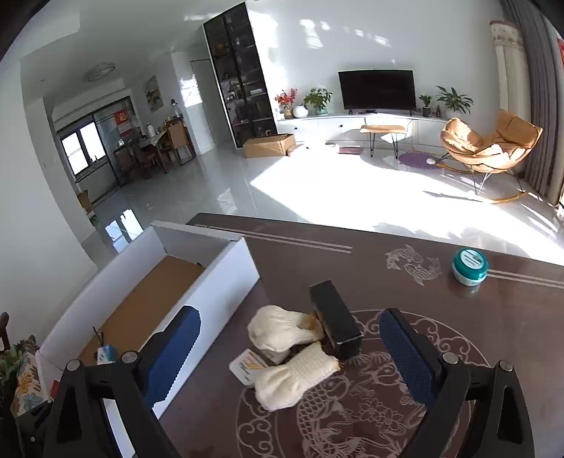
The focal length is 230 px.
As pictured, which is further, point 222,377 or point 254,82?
point 254,82

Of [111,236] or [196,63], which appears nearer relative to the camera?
[111,236]

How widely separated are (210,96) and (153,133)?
132.8 centimetres

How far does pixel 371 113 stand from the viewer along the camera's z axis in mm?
2279

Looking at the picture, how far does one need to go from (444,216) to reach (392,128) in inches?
49.23

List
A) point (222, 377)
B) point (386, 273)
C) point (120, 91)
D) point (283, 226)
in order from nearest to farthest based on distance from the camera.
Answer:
point (222, 377), point (386, 273), point (283, 226), point (120, 91)

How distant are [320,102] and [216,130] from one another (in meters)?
2.529

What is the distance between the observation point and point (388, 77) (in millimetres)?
1940

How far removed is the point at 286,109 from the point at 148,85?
10.923 feet

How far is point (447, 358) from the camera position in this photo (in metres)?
0.057

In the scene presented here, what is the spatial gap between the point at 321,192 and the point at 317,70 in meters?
1.790

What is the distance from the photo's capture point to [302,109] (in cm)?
264.9

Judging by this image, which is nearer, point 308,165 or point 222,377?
point 222,377

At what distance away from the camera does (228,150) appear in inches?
153.09

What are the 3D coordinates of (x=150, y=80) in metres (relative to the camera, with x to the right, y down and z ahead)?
(-2.780, -3.184, 3.470)

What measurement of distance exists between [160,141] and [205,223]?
3913mm

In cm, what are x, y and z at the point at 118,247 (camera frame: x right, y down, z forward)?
(-172.8, 15.8, 196.1)

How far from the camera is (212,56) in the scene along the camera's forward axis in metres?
2.665

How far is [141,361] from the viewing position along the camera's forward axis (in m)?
0.061

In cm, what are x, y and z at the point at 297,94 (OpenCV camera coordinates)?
(19.0, -178.8, 266.8)

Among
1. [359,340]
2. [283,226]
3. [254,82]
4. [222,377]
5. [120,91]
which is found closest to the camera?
[359,340]

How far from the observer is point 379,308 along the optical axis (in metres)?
0.308

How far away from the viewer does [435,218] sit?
4.070ft
